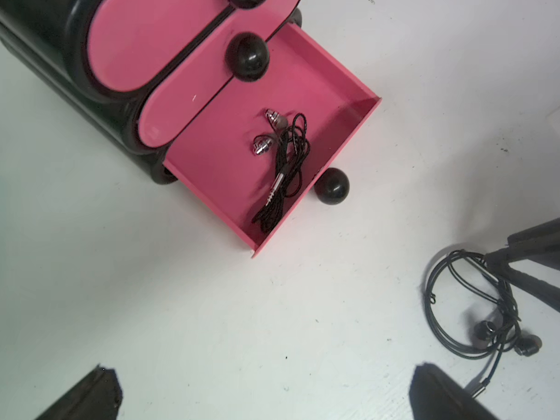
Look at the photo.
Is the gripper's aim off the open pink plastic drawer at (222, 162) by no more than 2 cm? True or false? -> false
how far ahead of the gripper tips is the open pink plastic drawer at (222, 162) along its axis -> Looks like 21 cm.
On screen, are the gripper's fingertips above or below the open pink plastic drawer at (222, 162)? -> The gripper's fingertips appear below the open pink plastic drawer at (222, 162) in the picture.
